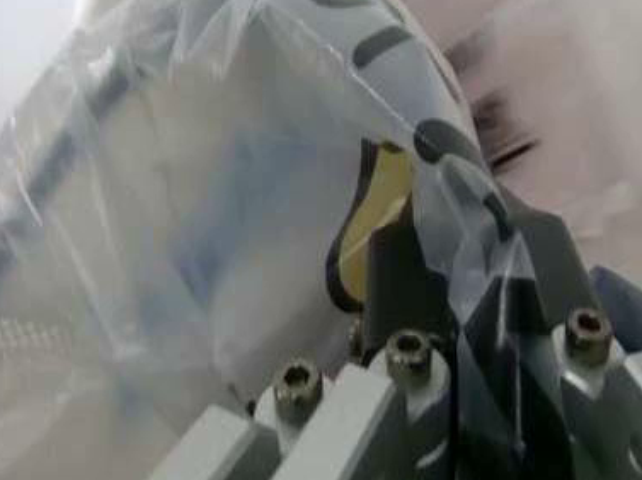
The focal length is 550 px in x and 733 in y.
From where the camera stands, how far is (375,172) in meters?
0.14

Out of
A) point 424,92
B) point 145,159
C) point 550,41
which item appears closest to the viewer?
point 424,92

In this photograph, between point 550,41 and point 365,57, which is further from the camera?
point 550,41

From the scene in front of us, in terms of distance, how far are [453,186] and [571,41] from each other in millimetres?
269

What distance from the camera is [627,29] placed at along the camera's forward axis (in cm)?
33.1

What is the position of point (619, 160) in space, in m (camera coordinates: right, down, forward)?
(0.202, -0.040, 0.350)

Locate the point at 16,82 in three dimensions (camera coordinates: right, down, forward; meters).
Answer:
(-0.251, -0.099, 0.488)

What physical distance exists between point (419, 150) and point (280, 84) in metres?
0.05

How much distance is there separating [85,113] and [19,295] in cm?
5.3

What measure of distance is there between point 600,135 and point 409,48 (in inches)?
10.64

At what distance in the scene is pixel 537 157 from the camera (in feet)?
1.20

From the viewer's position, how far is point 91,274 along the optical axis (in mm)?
195

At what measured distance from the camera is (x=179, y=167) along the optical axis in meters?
0.18

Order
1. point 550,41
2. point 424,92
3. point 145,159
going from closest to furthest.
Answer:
1. point 424,92
2. point 145,159
3. point 550,41

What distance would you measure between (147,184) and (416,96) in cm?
9.8

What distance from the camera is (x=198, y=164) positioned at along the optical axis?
0.575ft

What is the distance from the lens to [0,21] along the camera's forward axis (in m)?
0.47

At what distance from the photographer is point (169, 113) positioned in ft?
0.57

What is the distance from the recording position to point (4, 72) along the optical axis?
0.49 metres

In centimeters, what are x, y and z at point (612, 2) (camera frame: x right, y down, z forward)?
(18.6, -11.4, 32.6)

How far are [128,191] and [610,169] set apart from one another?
30.8 centimetres

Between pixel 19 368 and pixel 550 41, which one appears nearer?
pixel 19 368
